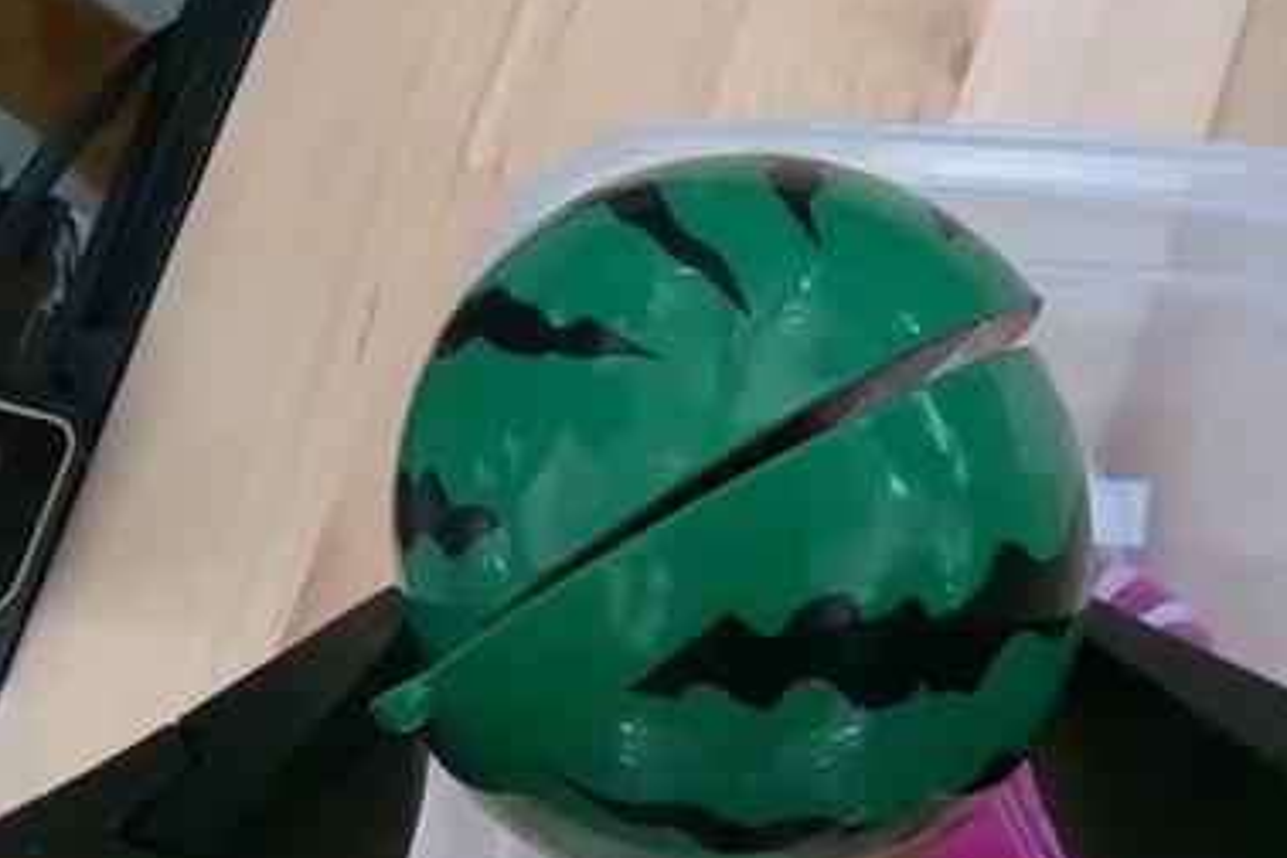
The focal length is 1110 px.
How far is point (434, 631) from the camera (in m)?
0.087
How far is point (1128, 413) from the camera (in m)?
0.203
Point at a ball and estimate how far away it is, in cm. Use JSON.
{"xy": [740, 471], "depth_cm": 7.7}
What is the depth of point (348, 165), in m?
0.243
